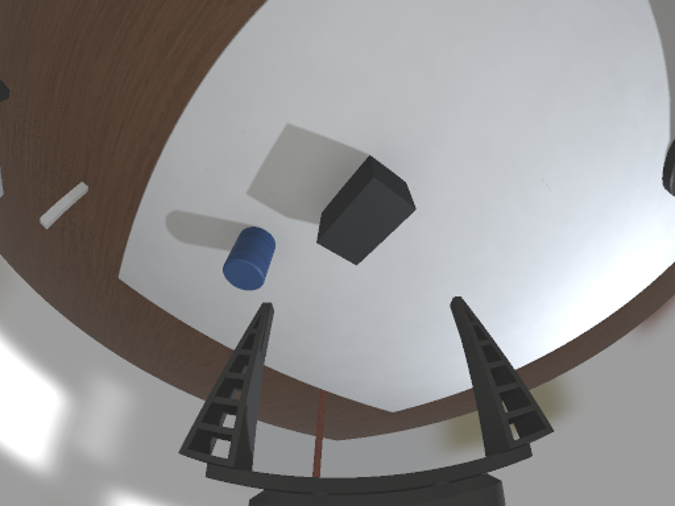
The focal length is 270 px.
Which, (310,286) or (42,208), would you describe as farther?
(42,208)

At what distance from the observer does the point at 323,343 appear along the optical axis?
15.04 inches

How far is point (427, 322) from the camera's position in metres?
0.338

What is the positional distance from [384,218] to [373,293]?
0.137 m

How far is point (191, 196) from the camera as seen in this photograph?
8.92 inches

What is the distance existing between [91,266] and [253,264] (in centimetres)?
240.2

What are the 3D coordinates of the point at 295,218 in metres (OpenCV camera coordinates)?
(-0.038, -0.032, 0.239)

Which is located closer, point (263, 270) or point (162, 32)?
point (263, 270)

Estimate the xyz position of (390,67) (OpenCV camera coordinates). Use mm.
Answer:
(37, -128, 152)

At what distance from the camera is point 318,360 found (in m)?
0.422

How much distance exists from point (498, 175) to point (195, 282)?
0.358 m

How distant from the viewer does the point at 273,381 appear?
100.62 inches

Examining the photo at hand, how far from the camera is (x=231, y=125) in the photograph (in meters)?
0.183

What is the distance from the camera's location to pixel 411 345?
380 millimetres

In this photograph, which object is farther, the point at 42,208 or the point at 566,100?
the point at 42,208

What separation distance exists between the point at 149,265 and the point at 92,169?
1.432m

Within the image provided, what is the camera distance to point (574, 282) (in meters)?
0.281

